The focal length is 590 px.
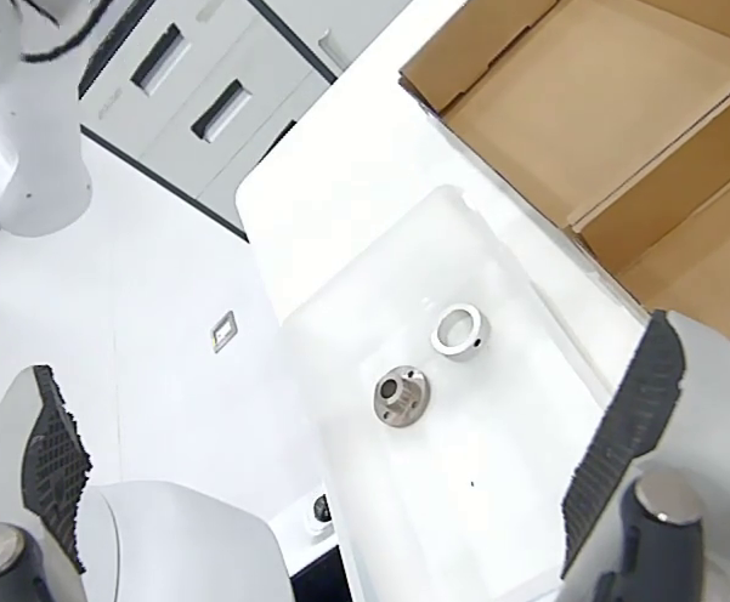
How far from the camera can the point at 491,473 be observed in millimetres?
437

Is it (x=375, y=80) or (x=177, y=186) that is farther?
(x=177, y=186)

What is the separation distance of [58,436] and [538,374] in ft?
1.294

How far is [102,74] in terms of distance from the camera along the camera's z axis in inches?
37.03

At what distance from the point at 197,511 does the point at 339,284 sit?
9.88 inches

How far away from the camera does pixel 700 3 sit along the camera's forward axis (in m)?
0.484

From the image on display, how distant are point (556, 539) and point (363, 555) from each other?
5.22 inches

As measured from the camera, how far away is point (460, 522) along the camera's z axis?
0.436 metres

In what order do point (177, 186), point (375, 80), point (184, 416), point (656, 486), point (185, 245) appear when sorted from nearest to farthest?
point (656, 486) → point (375, 80) → point (177, 186) → point (184, 416) → point (185, 245)

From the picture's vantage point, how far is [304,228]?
0.775 metres

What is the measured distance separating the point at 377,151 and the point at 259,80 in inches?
18.65

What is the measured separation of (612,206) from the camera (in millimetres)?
399

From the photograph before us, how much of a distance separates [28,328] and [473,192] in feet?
13.376

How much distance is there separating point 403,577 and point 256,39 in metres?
0.912

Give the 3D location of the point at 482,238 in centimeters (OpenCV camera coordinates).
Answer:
(10.0, -5.7, 54.5)

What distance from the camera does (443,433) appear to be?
48.0cm

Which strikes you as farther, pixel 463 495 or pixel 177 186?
pixel 177 186

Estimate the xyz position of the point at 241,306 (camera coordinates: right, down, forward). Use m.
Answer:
(-0.516, 0.024, 2.253)

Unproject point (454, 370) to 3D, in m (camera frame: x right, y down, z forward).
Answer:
(0.069, 0.061, 0.503)

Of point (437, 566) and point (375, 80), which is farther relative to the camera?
point (375, 80)

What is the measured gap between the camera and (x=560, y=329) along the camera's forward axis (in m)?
0.454

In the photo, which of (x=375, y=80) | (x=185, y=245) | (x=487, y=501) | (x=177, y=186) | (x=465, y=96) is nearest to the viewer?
(x=487, y=501)

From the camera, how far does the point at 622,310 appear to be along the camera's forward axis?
0.429m
